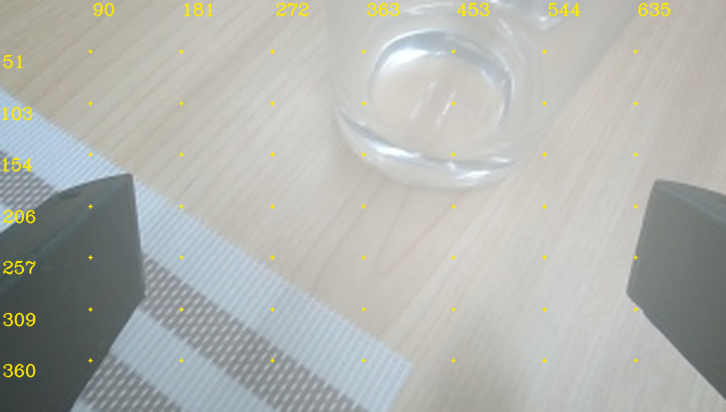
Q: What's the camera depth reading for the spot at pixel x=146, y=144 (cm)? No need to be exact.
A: Approx. 15 centimetres.
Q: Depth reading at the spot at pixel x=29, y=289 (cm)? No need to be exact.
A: Approx. 6 centimetres.
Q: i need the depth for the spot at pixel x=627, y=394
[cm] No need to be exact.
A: Approx. 13 centimetres.
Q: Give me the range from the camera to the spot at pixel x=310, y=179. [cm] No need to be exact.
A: Approx. 15 centimetres.
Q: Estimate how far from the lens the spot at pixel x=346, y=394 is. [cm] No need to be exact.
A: Approx. 12 centimetres.
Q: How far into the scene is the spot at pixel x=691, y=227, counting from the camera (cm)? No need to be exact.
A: Approx. 8 centimetres.
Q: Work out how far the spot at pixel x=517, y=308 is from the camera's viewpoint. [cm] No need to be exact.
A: Approx. 13 centimetres.
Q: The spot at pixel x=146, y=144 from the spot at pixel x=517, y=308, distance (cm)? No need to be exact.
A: Approx. 11 centimetres.
